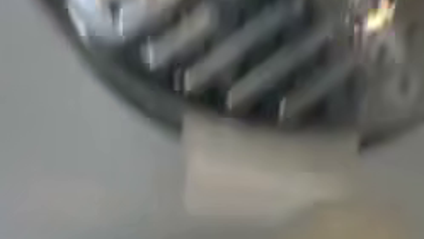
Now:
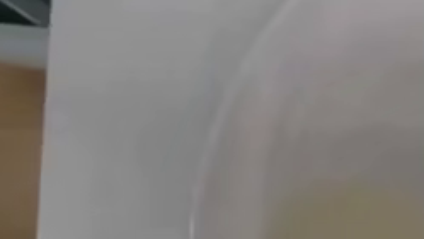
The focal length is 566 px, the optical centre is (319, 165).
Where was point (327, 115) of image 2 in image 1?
out of view
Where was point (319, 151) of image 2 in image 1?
out of view
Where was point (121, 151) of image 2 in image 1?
out of view
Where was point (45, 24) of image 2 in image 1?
out of view
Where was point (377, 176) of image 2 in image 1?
out of view
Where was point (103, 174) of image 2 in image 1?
out of view
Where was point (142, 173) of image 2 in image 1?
out of view
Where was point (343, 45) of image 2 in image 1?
out of view
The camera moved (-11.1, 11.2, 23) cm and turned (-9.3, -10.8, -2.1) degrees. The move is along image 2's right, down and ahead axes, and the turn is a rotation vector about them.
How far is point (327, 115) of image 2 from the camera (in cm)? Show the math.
In image 1: out of view, so can't triangulate
Estimated depth: about 24.3 cm
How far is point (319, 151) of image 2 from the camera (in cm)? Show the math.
In image 1: out of view, so can't triangulate
Estimated depth: about 24.6 cm
